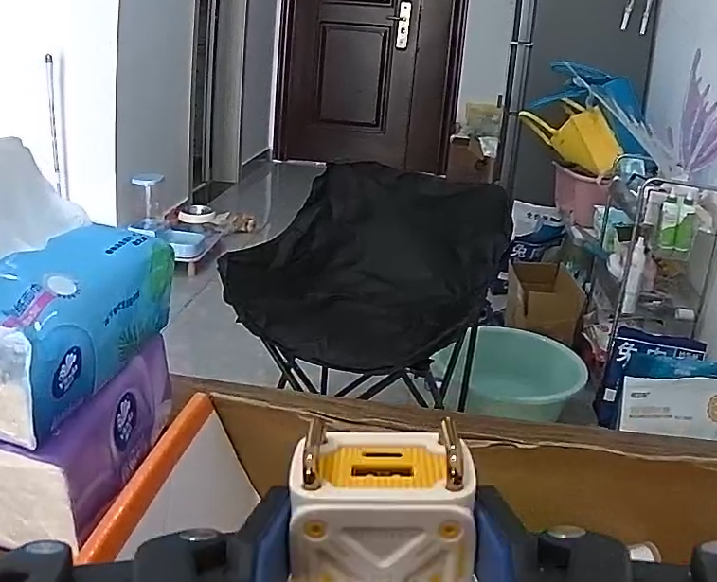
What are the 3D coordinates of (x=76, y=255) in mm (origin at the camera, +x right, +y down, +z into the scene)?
(-131, -17, 312)

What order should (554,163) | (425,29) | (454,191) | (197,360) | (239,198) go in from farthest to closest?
(425,29) > (239,198) > (554,163) > (197,360) > (454,191)

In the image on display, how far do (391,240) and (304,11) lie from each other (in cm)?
319.7

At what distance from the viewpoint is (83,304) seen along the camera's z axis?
28.5 cm

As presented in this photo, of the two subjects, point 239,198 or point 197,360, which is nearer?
point 197,360

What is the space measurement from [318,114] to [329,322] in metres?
3.316

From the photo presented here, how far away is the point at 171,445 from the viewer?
0.261m

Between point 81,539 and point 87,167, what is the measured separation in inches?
97.18

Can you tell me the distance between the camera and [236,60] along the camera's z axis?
143.43 inches

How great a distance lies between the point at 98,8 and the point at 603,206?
1886 millimetres

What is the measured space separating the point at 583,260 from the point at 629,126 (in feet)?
1.520

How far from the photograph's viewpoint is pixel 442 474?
13.8 centimetres

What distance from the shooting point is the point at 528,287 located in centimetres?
219.3

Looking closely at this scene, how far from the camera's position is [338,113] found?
447.1 centimetres

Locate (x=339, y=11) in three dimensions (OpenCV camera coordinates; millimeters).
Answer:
(-129, -1764, 4239)

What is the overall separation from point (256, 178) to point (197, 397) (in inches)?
151.27

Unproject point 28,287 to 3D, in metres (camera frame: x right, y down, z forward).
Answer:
(-0.137, -0.003, 0.273)

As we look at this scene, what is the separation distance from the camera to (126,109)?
2.526m

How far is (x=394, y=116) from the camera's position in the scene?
14.531 feet

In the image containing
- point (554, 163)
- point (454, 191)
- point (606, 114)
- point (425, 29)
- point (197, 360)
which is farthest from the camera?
point (425, 29)

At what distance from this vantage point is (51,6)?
2.294m

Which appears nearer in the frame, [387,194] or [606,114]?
[387,194]

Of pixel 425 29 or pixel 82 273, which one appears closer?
pixel 82 273
